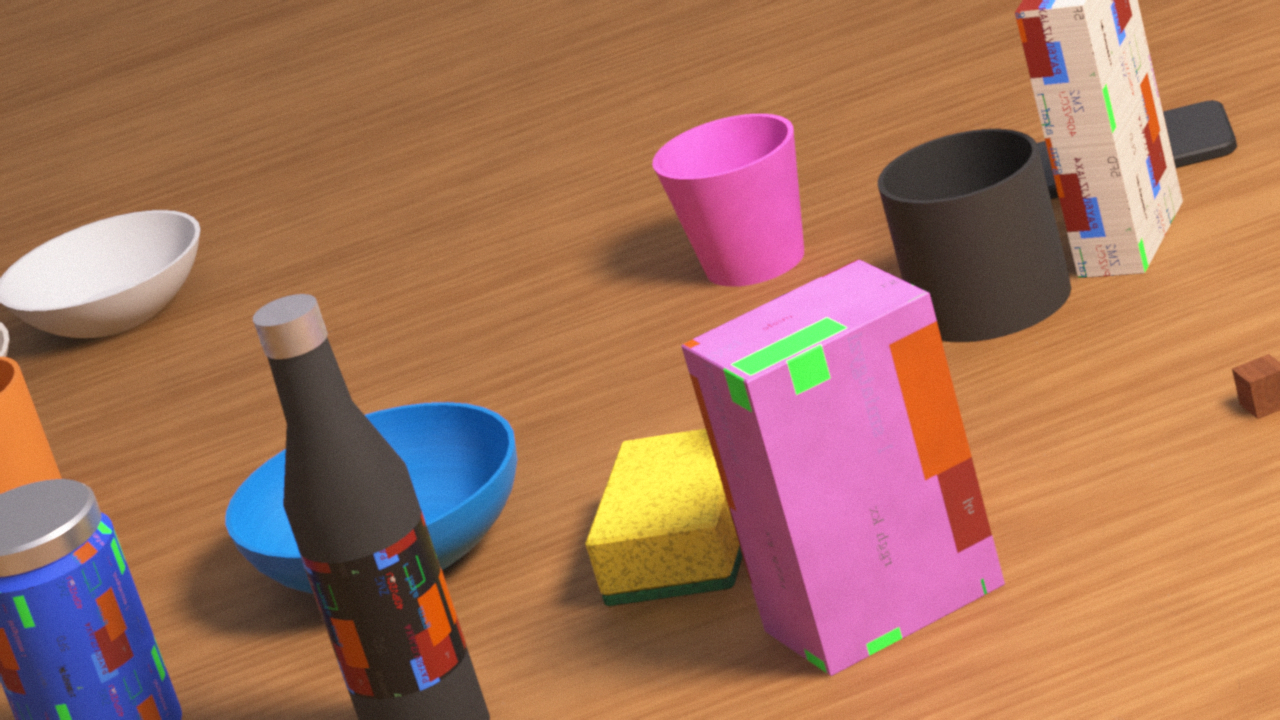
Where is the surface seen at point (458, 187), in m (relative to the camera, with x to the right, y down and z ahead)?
(-0.117, -0.111, 2.393)

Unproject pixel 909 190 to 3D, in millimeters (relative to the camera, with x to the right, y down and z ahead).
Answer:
(147, -93, 2034)

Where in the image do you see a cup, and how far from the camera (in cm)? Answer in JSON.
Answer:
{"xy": [737, 196], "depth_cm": 210.3}

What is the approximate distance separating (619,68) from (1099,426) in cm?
72.0

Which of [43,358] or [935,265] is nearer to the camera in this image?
[935,265]

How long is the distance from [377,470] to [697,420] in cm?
33.9

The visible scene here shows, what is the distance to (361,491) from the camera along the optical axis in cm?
169.2

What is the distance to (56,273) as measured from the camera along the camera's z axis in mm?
2385

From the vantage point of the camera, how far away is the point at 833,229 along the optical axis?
2176 millimetres

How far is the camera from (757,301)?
211.5 centimetres

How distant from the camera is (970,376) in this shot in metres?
1.960

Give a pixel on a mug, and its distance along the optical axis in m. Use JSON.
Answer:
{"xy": [977, 232], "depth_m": 1.965}

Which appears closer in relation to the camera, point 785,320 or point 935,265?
point 785,320

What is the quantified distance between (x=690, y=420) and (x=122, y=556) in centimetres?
34.6

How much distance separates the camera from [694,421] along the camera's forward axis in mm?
1999

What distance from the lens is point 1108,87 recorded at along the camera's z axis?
197.6 centimetres

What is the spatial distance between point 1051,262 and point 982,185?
0.074 metres

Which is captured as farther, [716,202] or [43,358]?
[43,358]

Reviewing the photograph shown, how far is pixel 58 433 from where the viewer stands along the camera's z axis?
221.3 cm
